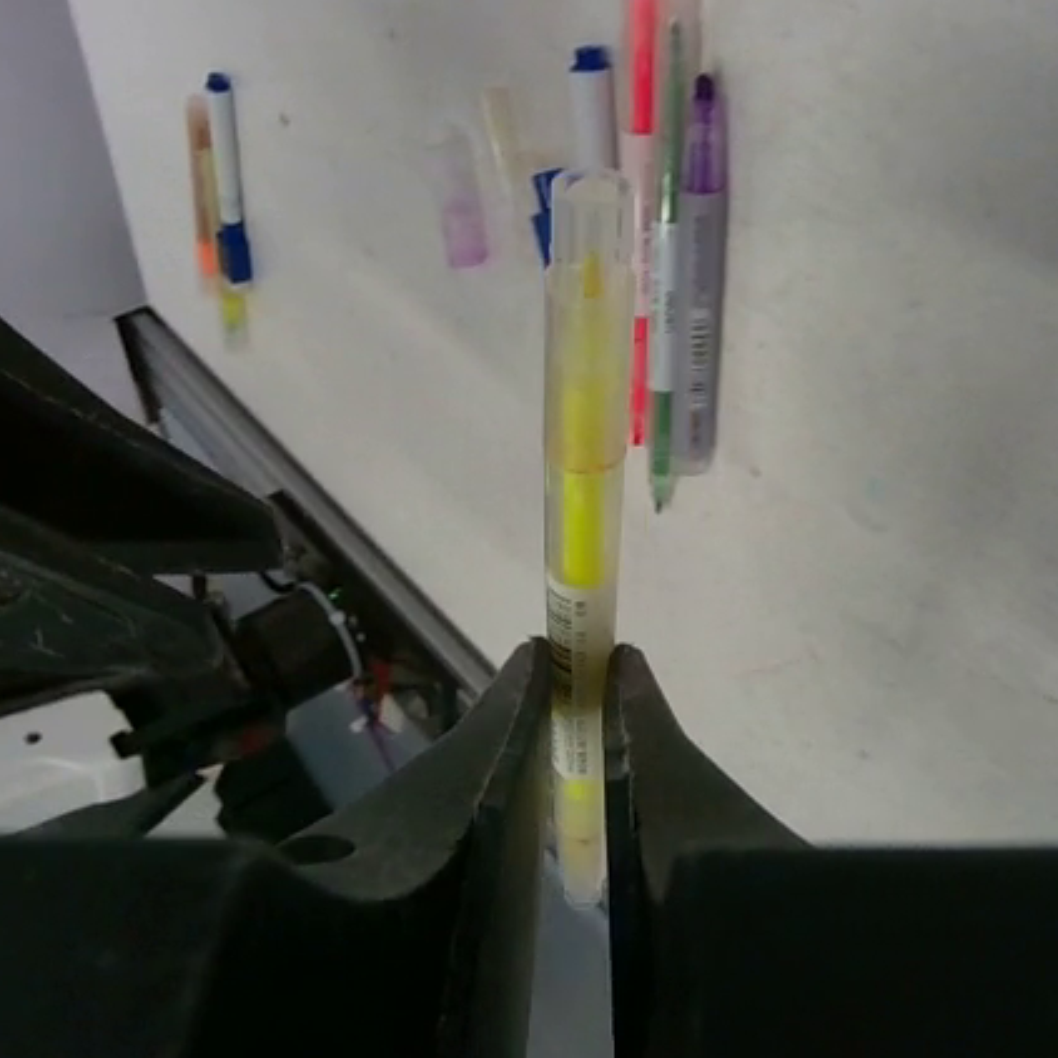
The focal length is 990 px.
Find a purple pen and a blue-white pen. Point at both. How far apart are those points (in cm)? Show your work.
Purple pen: at (705, 136), depth: about 22.9 cm
Blue-white pen: at (219, 94), depth: about 42.6 cm
Gap across the image: about 22.2 cm
Depth gap = 42.6 - 22.9 = 19.7 cm
Distance = sqrt(gap across the image^2 + depth gap^2) = sqrt(22.2^2 + 19.7^2) = 29.7 cm
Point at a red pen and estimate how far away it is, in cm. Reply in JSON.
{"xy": [643, 86], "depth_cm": 23.6}
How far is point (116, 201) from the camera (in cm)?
66.3
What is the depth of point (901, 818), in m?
0.289
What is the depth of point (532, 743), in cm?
12.4
